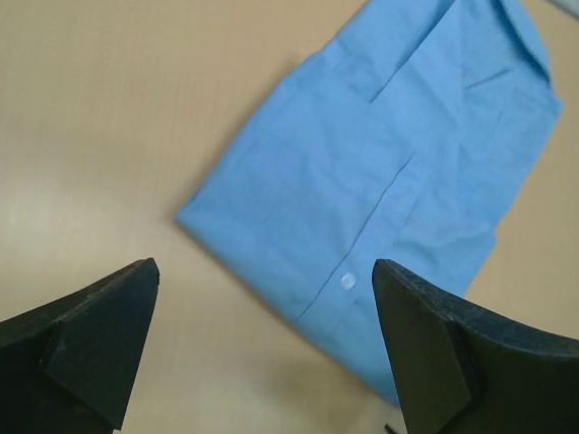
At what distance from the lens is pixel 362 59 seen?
1.228 feet

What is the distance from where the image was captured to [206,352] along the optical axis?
0.957ft

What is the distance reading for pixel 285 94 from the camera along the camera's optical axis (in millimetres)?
332

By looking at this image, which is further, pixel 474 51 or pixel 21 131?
pixel 474 51

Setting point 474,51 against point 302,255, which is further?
point 474,51

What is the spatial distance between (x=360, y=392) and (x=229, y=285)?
154mm

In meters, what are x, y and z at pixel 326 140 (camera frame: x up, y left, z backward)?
(0.065, -0.032, -0.343)

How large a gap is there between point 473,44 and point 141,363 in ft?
1.515

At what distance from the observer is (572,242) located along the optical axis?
500mm

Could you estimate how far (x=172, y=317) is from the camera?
28.4cm

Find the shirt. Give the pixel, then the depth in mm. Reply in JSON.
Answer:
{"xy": [399, 147], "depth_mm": 377}

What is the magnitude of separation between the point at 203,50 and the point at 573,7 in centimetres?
54.9

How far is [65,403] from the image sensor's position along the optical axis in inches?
3.33

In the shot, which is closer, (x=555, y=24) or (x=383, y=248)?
(x=383, y=248)

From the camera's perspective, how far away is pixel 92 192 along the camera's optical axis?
270 millimetres

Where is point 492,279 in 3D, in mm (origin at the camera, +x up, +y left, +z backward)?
(-67, -219, -431)

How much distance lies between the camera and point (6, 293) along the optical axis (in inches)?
9.53

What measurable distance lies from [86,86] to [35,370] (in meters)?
0.254
